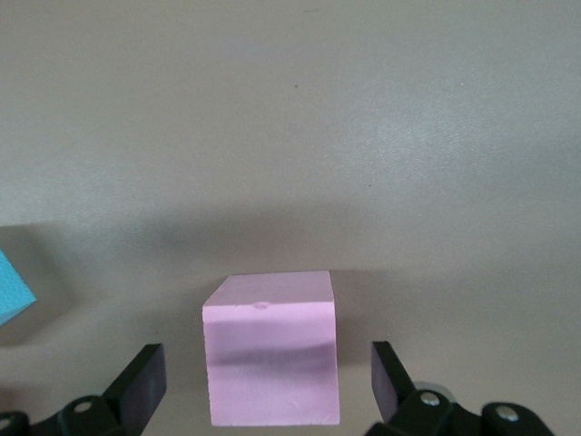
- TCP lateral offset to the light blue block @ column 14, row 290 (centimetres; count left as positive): 17
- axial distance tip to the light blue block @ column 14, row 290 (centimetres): 6
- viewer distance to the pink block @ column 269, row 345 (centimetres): 16
